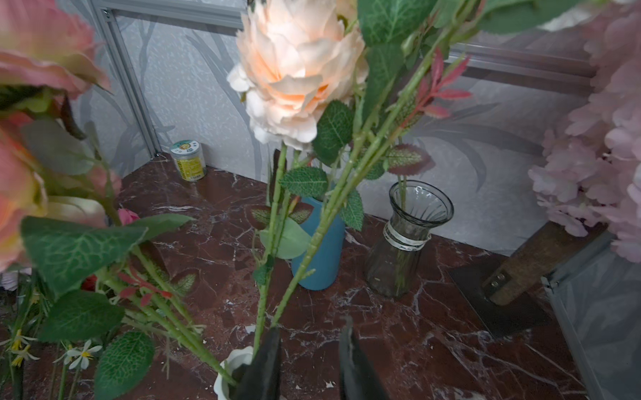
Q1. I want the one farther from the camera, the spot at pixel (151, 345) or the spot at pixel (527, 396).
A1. spot at pixel (527, 396)

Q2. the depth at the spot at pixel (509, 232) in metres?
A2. 0.616

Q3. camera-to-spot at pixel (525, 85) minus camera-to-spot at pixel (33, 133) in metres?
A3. 0.350

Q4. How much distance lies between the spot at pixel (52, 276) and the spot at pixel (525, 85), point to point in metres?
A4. 0.619

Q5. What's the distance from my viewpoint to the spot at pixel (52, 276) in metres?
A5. 0.071

